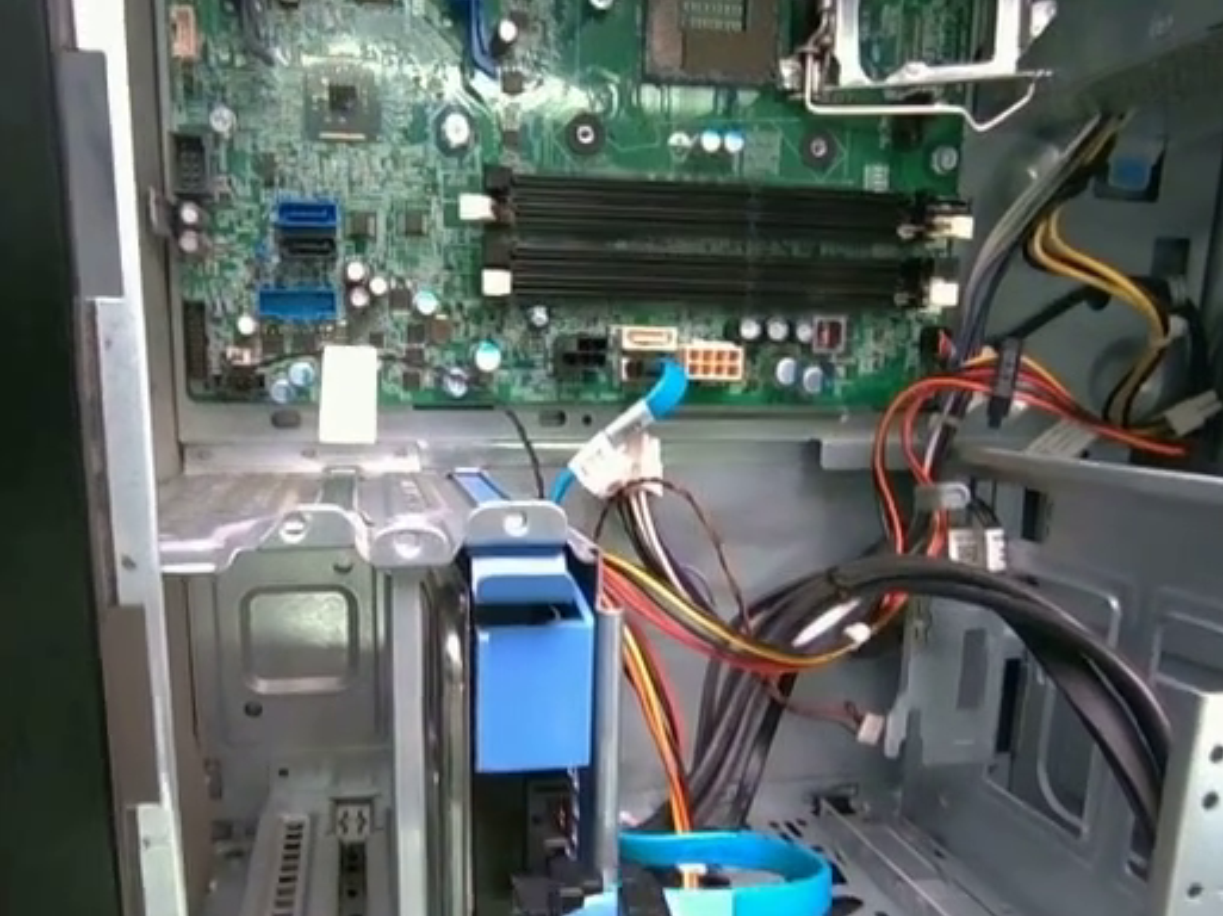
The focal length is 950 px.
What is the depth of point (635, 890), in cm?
14.9
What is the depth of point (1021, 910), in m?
0.29
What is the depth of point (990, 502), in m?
0.29
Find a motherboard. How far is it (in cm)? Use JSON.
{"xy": [530, 184], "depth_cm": 27.8}
